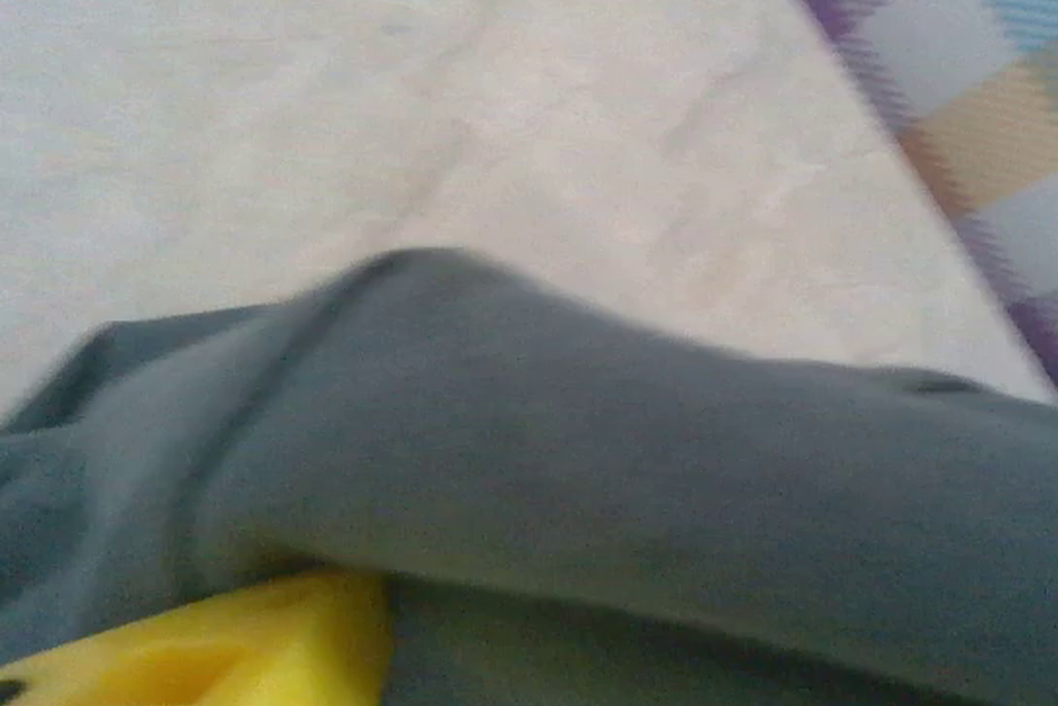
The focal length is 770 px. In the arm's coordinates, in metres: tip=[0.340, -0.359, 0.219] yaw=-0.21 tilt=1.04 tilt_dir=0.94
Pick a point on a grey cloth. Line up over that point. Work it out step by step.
Grey cloth: pixel (668, 553)
Spot straight below the gripper: (617, 596)
Gap right in the picture ≈ -0.010 m, after correcting for the viewing angle (in raw pixels, the point is right of the landing spot)
Gap up in the picture ≈ 0.002 m
Picture right, in the arm's axes = (cos(yaw), sin(yaw)) = (cos(-0.21), sin(-0.21)) = (0.978, -0.208)
Picture up, in the arm's axes = (-sin(yaw), cos(yaw)) = (0.208, 0.978)
Move = gap right × picture right + gap up × picture up = -0.010 × (0.978, -0.208) + 0.002 × (0.208, 0.978) = (-0.009, 0.004) m
Goal = tip + move = (0.340, -0.359) + (-0.009, 0.004) = (0.331, -0.355) m
Distance to move = √((-0.009)² + 0.004²) = 0.010 m
Lined up before moving (within 0.02 m)? 0.010 < 0.02, so yes
